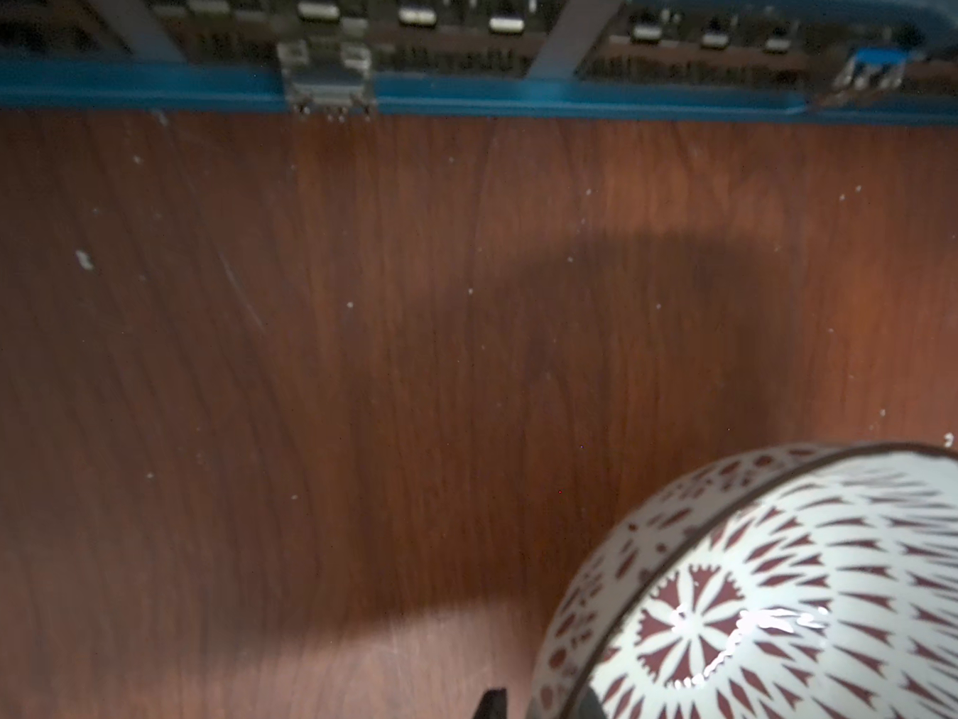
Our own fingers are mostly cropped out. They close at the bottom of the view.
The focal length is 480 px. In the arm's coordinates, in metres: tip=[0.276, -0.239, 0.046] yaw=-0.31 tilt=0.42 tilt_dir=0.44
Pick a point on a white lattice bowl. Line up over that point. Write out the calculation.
White lattice bowl: pixel (802, 627)
Going straight down, the gripper lands at: (503, 610)
Gap right in the image ~ 0.078 m
Gap up in the image ~ -0.008 m
Image right, in the arm's axes = (cos(yaw), sin(yaw)) = (cos(-0.31), sin(-0.31)) = (0.952, -0.305)
Image up, in the arm's axes = (-sin(yaw), cos(yaw)) = (0.305, 0.952)
Move = gap right * image right + gap up * image up = 0.078 * (0.952, -0.305) + (-0.008) * (0.305, 0.952) = (0.072, -0.031) m
Target = tip + move = (0.276, -0.239) + (0.072, -0.031) = (0.348, -0.270) m
Length of the move = sqrt(0.072**2 + (-0.031)**2) = 0.078 m
Lined up before the move (within 0.02 m)? 0.078 >= 0.02, so no
